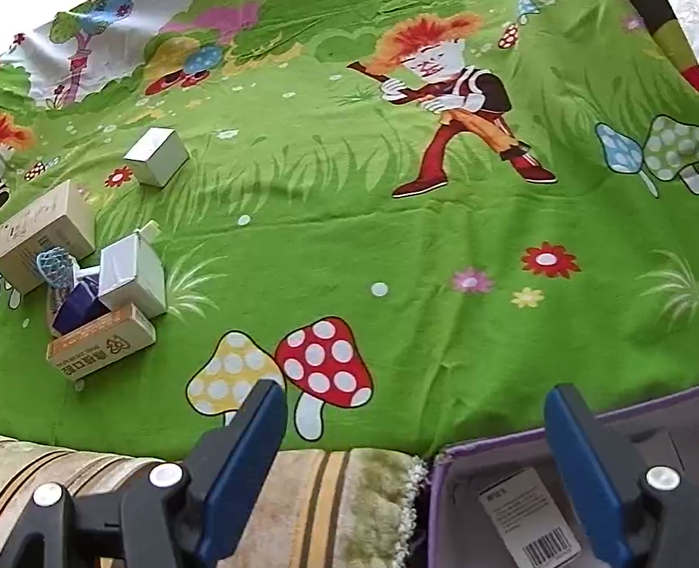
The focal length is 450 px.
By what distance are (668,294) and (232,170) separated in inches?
13.35

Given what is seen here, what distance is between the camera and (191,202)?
354 millimetres

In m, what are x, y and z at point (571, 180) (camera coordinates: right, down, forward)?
(0.157, -0.074, 0.286)

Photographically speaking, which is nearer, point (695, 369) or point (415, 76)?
point (695, 369)

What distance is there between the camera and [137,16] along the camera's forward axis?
0.521m

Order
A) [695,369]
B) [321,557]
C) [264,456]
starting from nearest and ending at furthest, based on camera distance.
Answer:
1. [264,456]
2. [321,557]
3. [695,369]

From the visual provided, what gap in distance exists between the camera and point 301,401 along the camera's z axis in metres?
0.242

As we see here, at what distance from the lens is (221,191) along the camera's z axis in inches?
13.83

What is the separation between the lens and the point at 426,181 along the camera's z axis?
12.32 inches

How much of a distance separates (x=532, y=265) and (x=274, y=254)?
0.556 ft

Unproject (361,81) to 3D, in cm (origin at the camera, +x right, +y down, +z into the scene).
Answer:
(0.8, -19.9, 41.1)

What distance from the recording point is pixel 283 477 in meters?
0.185

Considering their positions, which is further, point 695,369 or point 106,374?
point 106,374

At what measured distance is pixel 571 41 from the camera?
31.1cm

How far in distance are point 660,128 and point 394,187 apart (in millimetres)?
209

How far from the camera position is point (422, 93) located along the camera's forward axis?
382mm

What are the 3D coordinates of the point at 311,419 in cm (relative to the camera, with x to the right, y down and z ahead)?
(-2.2, 7.3, 23.4)

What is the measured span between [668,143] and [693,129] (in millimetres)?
24

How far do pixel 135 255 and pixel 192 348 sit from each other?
7.2cm

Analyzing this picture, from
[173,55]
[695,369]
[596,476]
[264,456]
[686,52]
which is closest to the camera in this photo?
[596,476]

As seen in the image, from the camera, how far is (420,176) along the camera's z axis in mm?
318

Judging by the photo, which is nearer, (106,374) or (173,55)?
(106,374)

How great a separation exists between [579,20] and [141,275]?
0.404 m
